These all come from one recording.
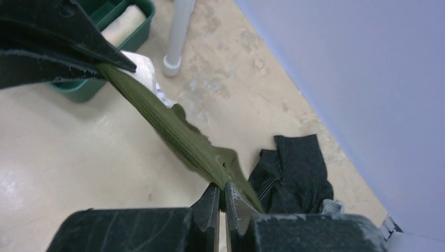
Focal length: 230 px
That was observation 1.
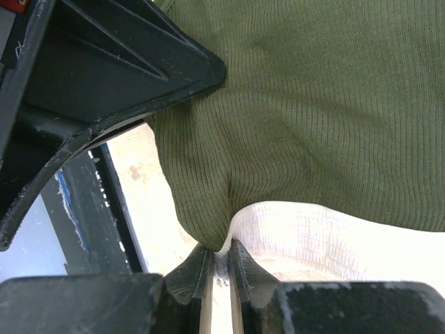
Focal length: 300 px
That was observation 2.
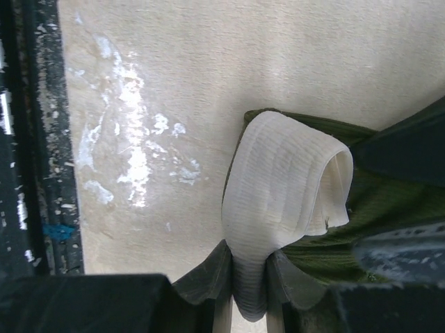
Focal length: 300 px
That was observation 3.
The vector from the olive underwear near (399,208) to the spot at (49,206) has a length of 17.2 centimeters.
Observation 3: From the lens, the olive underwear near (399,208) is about 14.2 centimeters away.
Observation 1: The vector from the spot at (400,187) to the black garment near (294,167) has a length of 27.6 centimeters.
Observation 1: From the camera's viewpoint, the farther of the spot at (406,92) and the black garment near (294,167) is the black garment near (294,167).
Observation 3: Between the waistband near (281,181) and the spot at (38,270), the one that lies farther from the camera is the spot at (38,270).
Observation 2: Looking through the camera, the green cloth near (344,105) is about 13.1 centimeters away.
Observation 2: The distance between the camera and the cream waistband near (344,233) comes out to 14.6 centimeters.
